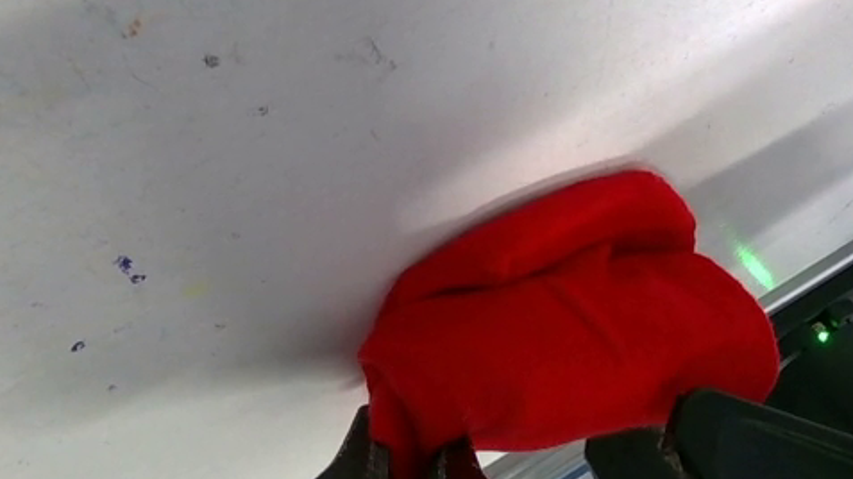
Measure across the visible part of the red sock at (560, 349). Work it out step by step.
True size ≈ 4.8 cm
Opposite edges: (514, 205), (589, 437)
Size in pixels = sqrt((589 - 514)^2 + (437 - 205)^2) = 244 px
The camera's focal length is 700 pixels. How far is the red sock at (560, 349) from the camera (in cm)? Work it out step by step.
Distance from the camera = focal length * true size / size in pixels = 700 * 4.8 / 244 = 13.8 cm
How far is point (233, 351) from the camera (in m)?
0.125
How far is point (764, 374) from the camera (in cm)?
14.6
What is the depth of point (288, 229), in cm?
10.8
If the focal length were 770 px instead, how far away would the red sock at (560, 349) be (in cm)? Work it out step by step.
Distance from the camera = focal length * true size / size in pixels = 770 * 4.8 / 244 = 15.1 cm
